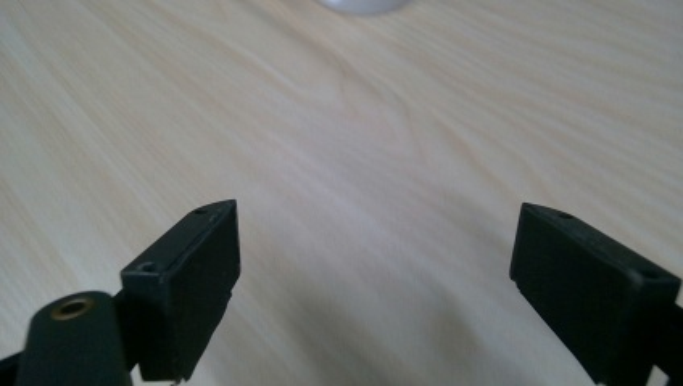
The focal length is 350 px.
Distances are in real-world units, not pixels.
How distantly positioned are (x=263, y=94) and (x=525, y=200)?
13.0 centimetres

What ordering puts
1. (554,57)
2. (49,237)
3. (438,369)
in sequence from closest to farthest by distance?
1. (438,369)
2. (49,237)
3. (554,57)

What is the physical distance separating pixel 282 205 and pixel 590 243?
10.3 cm

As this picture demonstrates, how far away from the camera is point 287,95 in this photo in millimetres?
173

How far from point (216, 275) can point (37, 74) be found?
178mm

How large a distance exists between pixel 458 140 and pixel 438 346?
0.09 m

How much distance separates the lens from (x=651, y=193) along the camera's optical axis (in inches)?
5.82

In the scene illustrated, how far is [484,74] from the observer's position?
18.2 centimetres

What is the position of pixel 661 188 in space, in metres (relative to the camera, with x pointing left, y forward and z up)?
(-0.138, 0.149, 0.002)

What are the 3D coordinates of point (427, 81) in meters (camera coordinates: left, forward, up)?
(-0.045, 0.179, 0.058)

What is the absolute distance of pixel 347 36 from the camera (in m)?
0.20

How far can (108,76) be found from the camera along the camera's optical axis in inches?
6.99

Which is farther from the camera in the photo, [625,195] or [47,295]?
[625,195]

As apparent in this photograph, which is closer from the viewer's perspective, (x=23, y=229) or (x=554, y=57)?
(x=23, y=229)

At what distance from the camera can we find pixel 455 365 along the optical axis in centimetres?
11.4

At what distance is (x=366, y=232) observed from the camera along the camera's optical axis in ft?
0.45

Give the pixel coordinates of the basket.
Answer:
(363, 5)

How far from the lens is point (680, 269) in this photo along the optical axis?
0.13 metres
